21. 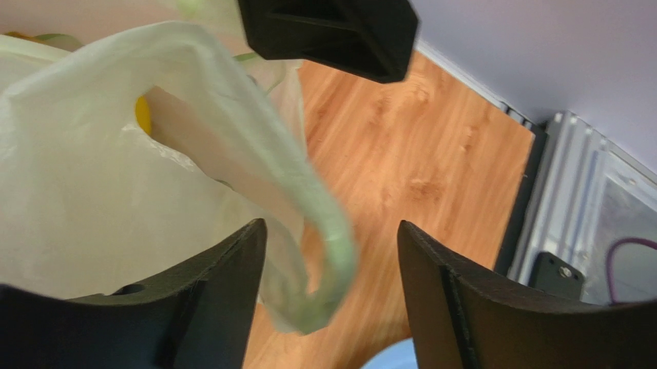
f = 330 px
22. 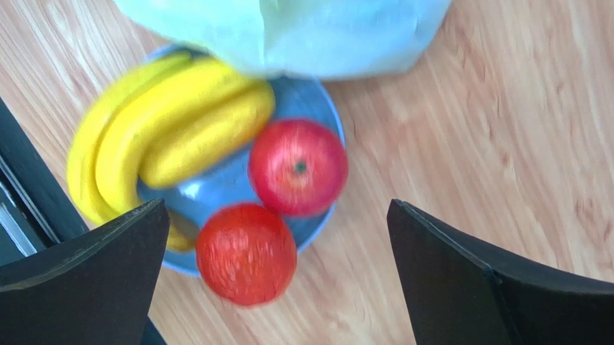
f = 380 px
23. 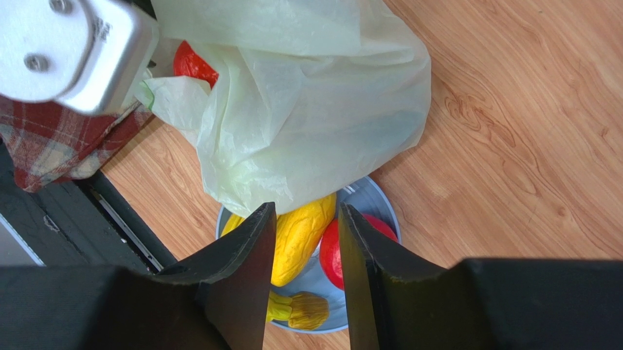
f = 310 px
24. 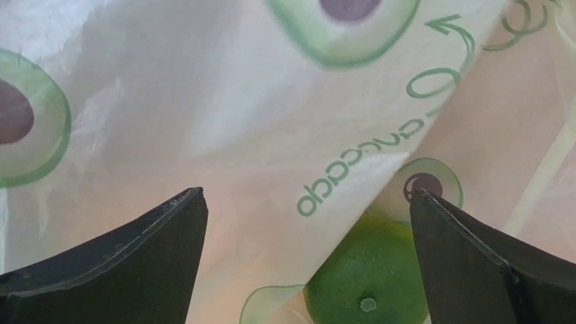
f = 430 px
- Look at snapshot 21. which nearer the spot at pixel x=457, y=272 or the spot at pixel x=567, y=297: The spot at pixel x=457, y=272
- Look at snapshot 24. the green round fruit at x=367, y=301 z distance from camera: 7 inches
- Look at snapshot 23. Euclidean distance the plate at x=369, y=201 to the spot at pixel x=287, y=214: 4 inches
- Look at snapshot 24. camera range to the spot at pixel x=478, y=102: 8 inches
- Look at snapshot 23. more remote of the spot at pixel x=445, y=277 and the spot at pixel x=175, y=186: The spot at pixel x=175, y=186
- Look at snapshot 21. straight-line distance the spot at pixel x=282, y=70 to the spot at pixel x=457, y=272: 9 inches
